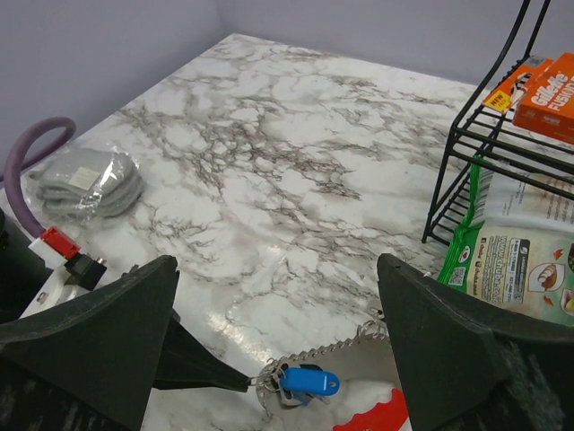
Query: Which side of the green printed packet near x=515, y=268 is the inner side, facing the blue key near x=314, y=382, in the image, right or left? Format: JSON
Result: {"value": "left"}
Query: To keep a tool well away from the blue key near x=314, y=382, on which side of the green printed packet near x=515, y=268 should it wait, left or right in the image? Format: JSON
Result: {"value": "right"}
